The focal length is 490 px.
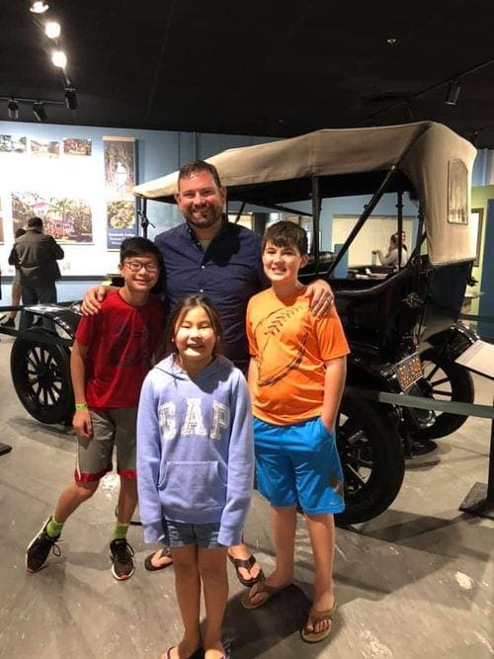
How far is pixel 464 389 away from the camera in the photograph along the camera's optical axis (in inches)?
155

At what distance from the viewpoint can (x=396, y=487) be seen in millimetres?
2525

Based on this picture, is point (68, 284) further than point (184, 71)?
Yes

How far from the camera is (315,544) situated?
194 centimetres

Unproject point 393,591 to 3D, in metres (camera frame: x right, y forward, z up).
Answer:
(0.66, 2.22, -1.17)

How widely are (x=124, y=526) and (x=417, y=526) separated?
1595mm

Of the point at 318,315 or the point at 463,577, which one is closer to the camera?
the point at 318,315

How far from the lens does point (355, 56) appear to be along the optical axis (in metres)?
5.77

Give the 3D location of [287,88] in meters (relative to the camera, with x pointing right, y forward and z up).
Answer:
(0.55, 6.83, 3.33)

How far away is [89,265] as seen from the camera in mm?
9008

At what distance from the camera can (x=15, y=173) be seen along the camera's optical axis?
8508 millimetres

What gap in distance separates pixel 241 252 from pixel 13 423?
309cm

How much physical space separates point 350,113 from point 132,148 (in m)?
3.84

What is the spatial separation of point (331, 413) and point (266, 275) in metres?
0.60

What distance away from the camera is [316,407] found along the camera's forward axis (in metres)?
1.88

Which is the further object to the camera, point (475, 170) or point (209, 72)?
point (475, 170)

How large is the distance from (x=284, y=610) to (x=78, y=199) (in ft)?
26.7

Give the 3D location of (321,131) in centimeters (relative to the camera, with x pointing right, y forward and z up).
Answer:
(40, 266, 106)

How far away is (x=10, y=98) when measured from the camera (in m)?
7.26

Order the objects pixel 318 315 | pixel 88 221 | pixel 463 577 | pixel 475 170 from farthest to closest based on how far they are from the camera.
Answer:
pixel 475 170
pixel 88 221
pixel 463 577
pixel 318 315

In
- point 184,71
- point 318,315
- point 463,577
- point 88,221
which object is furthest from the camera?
point 88,221

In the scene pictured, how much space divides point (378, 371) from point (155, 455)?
4.72 ft

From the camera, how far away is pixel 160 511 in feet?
5.20
